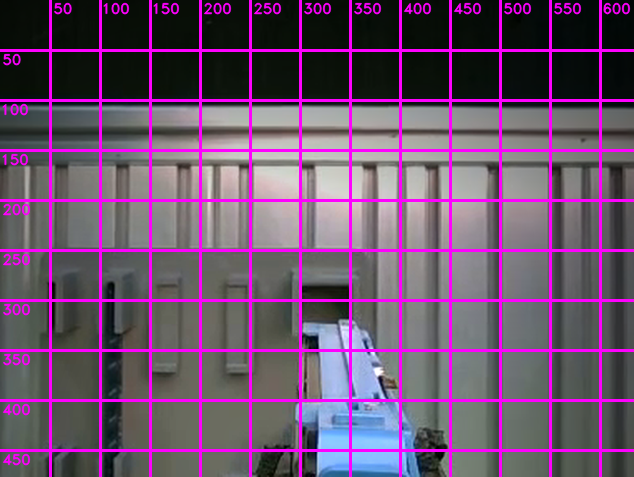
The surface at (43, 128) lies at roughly 0.41 m from the camera.
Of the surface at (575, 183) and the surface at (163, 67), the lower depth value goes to the surface at (575, 183).
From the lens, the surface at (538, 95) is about 1.21 m away.
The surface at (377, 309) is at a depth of 0.42 m.
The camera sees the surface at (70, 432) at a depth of 0.41 m.
